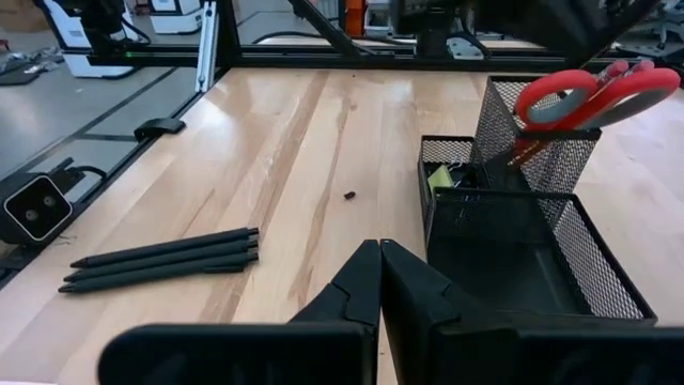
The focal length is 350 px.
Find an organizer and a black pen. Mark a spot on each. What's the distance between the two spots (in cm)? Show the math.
Organizer: pixel (528, 258), depth ≈ 26.5 cm
Black pen: pixel (221, 263), depth ≈ 26.5 cm
Gap across the image ≈ 23.6 cm
Depth gap = 26.5 - 26.5 = 0.0 cm
Straight-line distance = sqrt(gap across the image^2 + depth gap^2) = sqrt(23.6^2 + 0.0^2) = 23.6 cm
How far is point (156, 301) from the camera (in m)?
0.245
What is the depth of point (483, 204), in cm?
25.5
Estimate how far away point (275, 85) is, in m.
0.542
